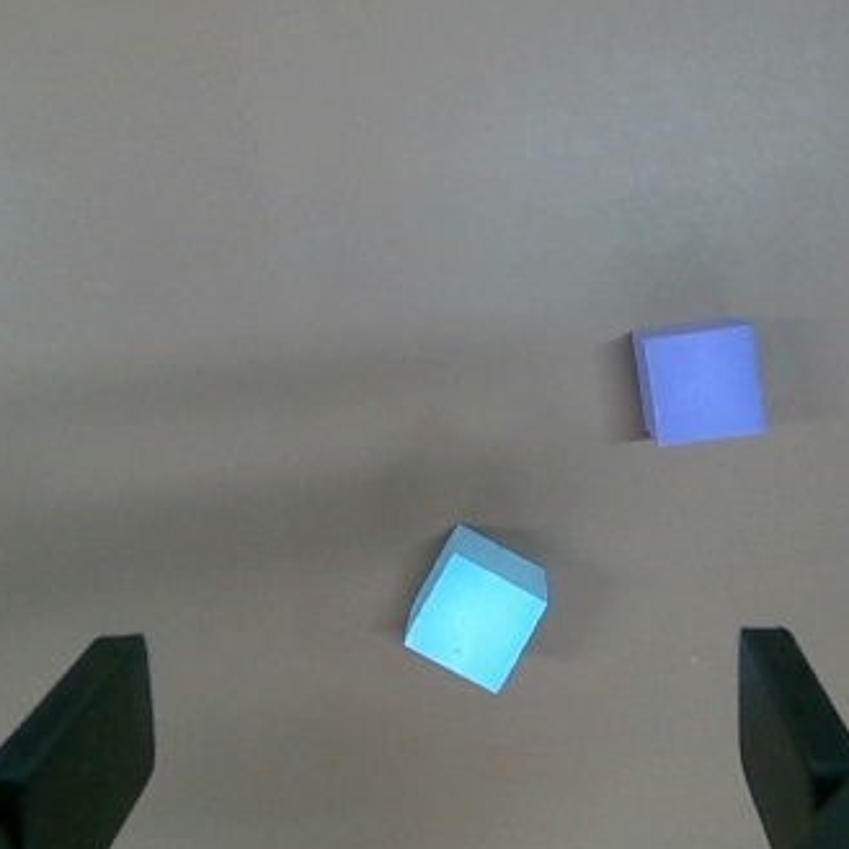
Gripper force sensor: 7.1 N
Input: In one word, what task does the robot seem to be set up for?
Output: Grasping
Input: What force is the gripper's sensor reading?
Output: 7.1 N
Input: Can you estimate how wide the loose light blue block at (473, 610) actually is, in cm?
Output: Just about 6.6 centimetres.
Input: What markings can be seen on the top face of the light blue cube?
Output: It has a few small dark specks on it.
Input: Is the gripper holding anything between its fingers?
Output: No, nothing is held between the gripper's fingers.
